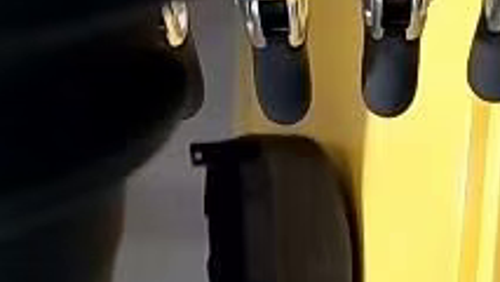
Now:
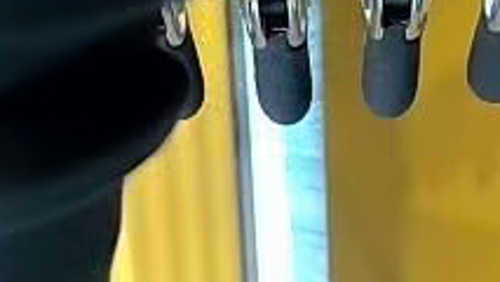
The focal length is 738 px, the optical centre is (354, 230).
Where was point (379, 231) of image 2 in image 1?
out of view
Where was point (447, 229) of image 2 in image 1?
out of view
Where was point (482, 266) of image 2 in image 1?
out of view
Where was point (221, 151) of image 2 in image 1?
out of view
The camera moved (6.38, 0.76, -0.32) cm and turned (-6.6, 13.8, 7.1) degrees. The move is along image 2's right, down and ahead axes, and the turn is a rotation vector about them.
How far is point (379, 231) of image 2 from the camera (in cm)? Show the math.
Same point in image 1: out of view, so can't triangulate
Estimated depth ≈ 70.3 cm
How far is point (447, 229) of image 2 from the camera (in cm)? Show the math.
Same point in image 1: out of view, so can't triangulate
Estimated depth ≈ 61.9 cm
